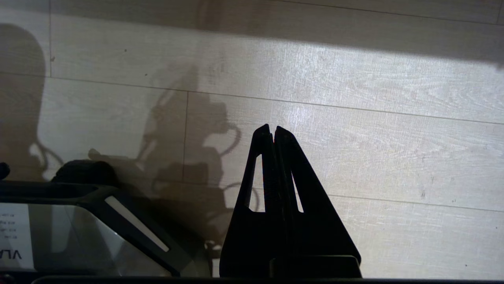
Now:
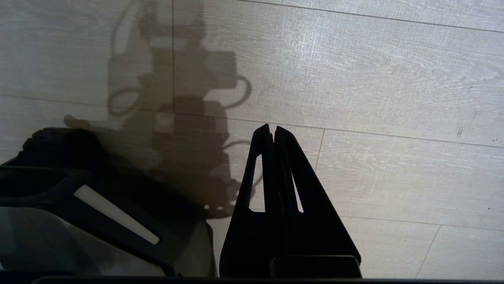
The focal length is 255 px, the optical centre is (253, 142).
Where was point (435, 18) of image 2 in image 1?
[385, 107]
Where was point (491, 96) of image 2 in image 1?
[442, 165]
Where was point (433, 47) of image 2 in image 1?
[388, 127]
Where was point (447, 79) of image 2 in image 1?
[403, 151]
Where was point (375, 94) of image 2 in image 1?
[347, 164]
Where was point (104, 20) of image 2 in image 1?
[134, 110]
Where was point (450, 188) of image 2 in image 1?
[426, 245]
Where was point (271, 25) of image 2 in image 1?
[262, 113]
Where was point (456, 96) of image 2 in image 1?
[413, 164]
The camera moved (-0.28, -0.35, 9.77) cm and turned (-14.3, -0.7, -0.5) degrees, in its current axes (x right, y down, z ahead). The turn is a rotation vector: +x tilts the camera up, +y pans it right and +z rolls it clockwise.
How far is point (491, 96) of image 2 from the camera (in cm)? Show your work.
In image 1: (442, 165)
Lens distortion: small
Corrected for the turn = (442, 165) rotated by (14.3, 0.7, 0.5) degrees = (448, 103)
Shift in x = 448 - 491 = -43 px
Pixels from centre = 448 - 253 = 195 px
Depth = (focal length × move right - pixels from centre × move ahead) / shift = (255 × (-0.28) - 195 × 9.77) / (-43) = (-71.4 - 1905.15) / (-43) = -1976.55 / (-43) = 46.0 cm
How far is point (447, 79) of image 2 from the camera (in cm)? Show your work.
In image 1: (403, 151)
Lens distortion: small
Corrected for the turn = (403, 151) rotated by (14.3, 0.7, 0.5) degrees = (411, 88)
Shift in x = 411 - 447 = -36 px
Pixels from centre = 411 - 253 = 158 px
Depth = (focal length × move right - pixels from centre × move ahead) / shift = (255 × (-0.28) - 158 × 9.77) / (-36) = (-71.4 - 1543.66) / (-36) = -1615.06 / (-36) = 44.9 cm
